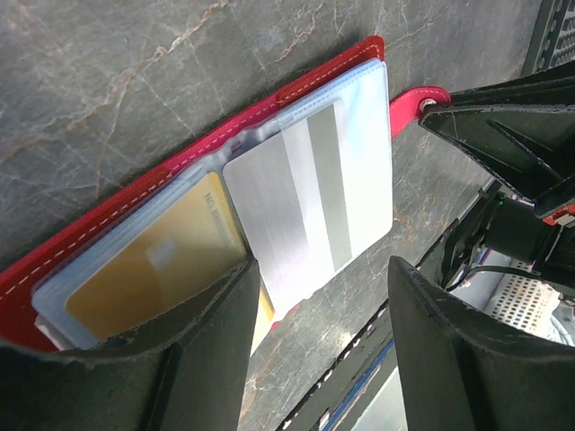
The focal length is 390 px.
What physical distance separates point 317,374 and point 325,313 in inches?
2.04

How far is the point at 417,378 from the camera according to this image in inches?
3.88

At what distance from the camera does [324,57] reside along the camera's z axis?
147mm

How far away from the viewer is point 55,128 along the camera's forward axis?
9.2cm

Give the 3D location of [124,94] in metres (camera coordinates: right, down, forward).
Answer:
(-0.040, -0.030, 0.100)

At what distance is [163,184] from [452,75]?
20.3cm

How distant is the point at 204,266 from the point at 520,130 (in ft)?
0.552

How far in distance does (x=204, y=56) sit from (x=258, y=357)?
0.139m

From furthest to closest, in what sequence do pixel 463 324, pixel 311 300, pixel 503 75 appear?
pixel 503 75 > pixel 311 300 > pixel 463 324

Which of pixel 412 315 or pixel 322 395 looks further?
pixel 322 395

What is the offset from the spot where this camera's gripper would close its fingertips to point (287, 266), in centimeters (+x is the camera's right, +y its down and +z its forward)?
(-1.2, 0.2, 1.6)

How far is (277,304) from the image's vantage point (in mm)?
174

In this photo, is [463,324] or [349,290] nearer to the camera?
[463,324]

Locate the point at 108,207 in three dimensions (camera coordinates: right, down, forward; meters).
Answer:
(-0.046, -0.002, 0.104)

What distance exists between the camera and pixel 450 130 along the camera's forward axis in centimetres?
20.5

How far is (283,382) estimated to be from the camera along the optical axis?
0.220 m

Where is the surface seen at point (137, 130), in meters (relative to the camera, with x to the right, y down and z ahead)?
(-0.039, -0.022, 0.106)

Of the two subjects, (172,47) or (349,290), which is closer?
(172,47)

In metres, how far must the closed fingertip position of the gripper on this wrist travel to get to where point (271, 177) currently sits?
0.039

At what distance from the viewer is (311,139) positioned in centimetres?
14.2

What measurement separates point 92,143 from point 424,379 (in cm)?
9.9

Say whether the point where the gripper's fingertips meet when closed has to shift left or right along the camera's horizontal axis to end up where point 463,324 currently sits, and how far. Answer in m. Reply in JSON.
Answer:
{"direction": "right", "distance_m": 0.025}

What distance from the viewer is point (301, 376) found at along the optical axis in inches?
9.25

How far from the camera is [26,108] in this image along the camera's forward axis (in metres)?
0.087

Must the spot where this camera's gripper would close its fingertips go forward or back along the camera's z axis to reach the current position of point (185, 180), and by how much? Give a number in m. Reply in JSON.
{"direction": "back", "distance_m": 0.033}

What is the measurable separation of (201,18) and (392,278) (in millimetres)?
100

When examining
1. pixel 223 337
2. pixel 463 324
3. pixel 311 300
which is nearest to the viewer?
pixel 463 324
